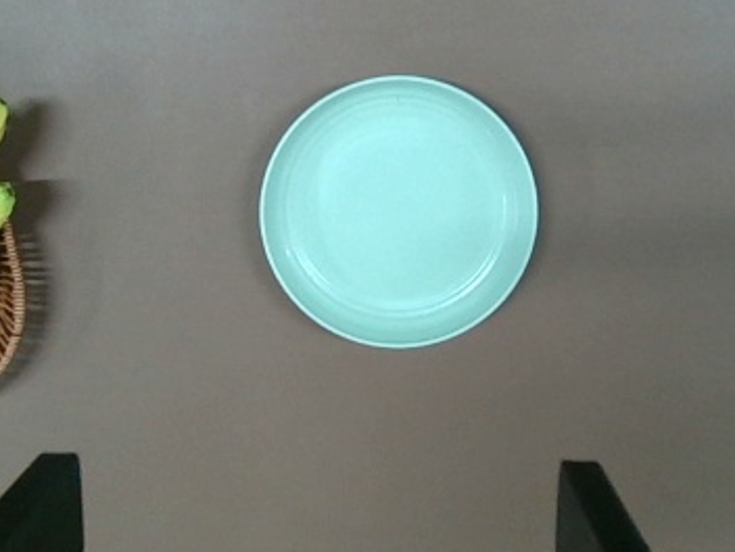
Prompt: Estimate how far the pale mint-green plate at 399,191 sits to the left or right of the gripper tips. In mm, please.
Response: My estimate is 30 millimeters to the right.

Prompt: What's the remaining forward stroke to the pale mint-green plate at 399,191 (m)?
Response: I'd say 0.439 meters.

